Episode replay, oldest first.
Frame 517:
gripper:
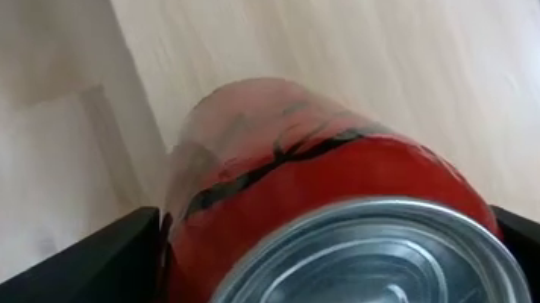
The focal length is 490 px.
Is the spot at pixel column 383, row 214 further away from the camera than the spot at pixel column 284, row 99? nope
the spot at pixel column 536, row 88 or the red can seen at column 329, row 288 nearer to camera the red can seen at column 329, row 288
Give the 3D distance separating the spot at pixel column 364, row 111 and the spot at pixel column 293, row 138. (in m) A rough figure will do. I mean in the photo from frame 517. 0.14 metres
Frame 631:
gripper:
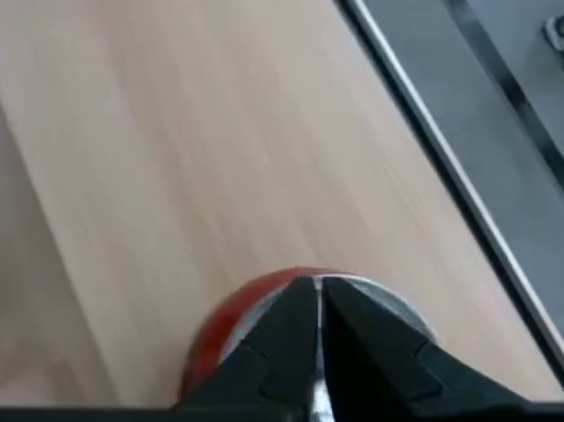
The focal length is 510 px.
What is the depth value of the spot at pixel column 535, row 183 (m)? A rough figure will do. 1.47 metres
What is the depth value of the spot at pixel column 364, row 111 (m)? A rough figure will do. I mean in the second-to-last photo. 0.22 metres
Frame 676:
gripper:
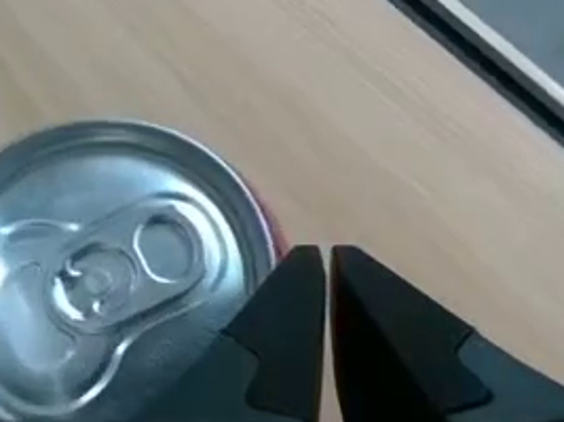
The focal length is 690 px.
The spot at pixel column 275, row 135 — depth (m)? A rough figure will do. 0.25 metres
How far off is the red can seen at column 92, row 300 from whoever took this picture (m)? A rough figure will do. 0.10 metres
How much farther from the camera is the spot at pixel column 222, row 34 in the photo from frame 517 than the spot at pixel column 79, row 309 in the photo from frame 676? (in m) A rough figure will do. 0.10 metres
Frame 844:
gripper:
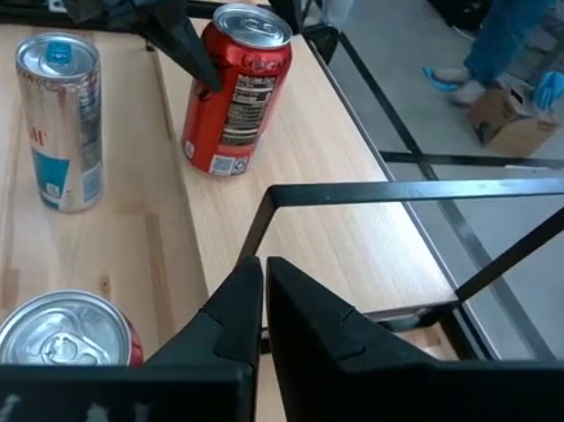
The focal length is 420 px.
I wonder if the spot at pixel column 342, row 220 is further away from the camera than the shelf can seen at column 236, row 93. yep
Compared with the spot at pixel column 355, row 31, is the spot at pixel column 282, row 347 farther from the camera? nope
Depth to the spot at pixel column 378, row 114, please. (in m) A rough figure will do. 2.18 metres
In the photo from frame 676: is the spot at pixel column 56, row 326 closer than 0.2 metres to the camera yep
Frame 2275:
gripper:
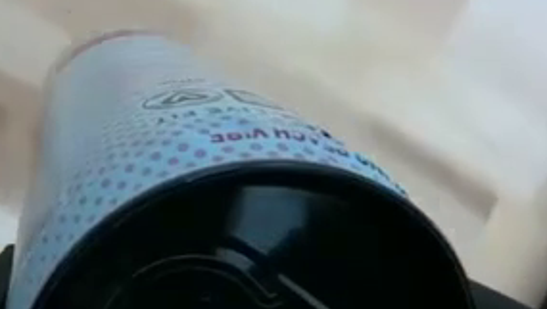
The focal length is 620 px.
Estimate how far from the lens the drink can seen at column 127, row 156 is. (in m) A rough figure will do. 0.08 metres
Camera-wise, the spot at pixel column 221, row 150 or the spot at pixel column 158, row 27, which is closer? the spot at pixel column 221, row 150
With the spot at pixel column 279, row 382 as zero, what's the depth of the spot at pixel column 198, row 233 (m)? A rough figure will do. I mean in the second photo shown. 0.18 metres
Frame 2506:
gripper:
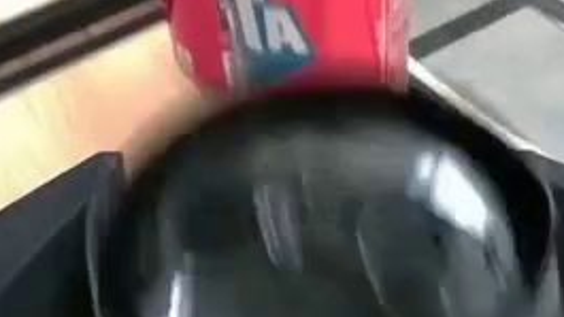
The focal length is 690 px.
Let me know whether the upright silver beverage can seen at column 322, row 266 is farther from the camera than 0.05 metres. yep
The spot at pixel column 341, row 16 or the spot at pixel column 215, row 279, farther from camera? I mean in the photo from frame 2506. the spot at pixel column 341, row 16
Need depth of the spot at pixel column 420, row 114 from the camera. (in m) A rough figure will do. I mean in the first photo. 0.22 metres
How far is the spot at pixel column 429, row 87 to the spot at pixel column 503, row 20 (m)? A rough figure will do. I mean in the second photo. 0.45 metres
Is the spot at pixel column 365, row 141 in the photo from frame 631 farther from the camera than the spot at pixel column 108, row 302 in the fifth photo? yep
